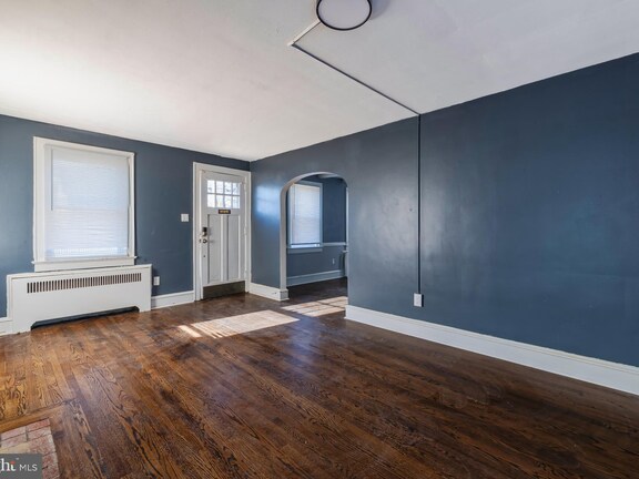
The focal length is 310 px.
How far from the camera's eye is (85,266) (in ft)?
13.2

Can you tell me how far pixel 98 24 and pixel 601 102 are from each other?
3558 mm

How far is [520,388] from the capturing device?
90.0 inches

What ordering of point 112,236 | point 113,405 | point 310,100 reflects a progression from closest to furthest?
point 113,405, point 310,100, point 112,236

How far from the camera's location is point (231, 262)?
549cm

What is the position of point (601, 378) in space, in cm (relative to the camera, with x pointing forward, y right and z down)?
(233, 215, 106)

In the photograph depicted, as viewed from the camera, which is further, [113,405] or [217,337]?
[217,337]

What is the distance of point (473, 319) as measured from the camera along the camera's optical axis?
3007 millimetres

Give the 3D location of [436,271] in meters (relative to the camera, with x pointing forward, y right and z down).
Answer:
(3.25, 1.24, 0.33)

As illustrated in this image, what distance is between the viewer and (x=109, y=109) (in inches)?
129

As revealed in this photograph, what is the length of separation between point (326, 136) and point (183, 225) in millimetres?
2662

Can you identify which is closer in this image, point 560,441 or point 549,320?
point 560,441

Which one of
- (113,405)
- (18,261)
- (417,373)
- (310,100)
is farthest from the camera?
(18,261)

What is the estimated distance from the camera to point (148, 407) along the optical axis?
2021mm

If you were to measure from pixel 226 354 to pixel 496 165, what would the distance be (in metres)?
3.07

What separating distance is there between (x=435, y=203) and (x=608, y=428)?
213 cm

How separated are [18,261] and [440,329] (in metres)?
4.85

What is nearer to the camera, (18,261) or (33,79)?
(33,79)

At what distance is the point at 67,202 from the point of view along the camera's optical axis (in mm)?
3860

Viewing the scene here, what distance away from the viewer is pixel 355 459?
157cm

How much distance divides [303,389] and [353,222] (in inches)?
90.6

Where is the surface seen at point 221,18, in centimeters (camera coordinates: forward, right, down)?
(185, -59, -134)

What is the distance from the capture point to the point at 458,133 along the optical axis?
308 centimetres
